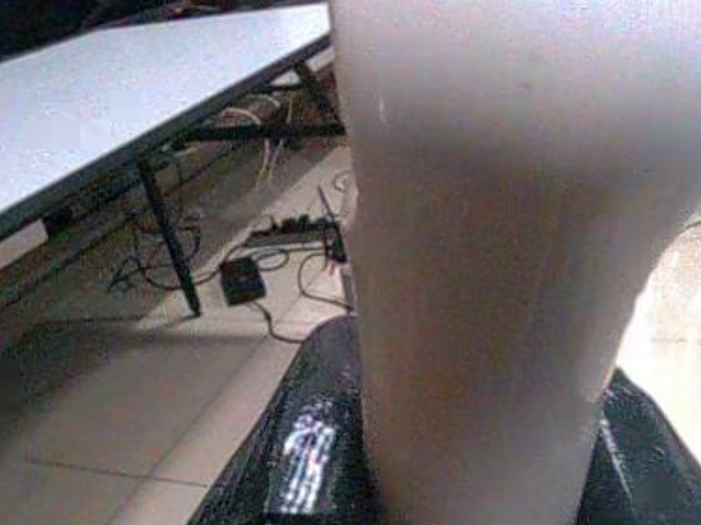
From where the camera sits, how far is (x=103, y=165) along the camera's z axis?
2.350ft

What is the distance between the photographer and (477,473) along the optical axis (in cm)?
5.9

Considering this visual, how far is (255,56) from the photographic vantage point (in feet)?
3.36

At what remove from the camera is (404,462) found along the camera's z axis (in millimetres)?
61

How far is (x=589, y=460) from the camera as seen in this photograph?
70 mm
